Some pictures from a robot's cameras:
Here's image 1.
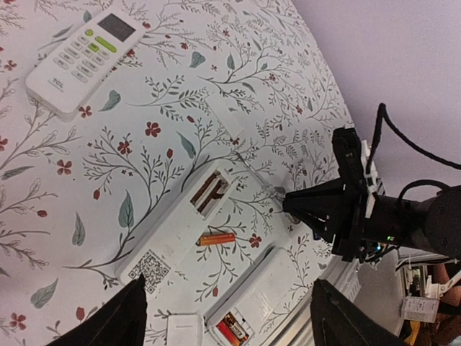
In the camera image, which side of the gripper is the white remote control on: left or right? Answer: left
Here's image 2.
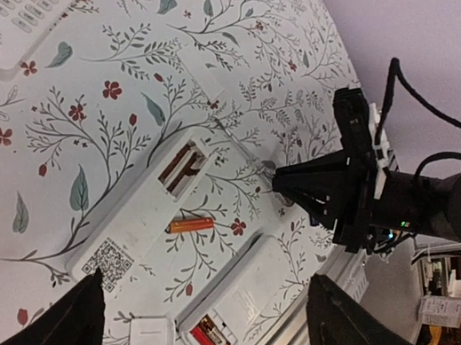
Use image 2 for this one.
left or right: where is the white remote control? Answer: left
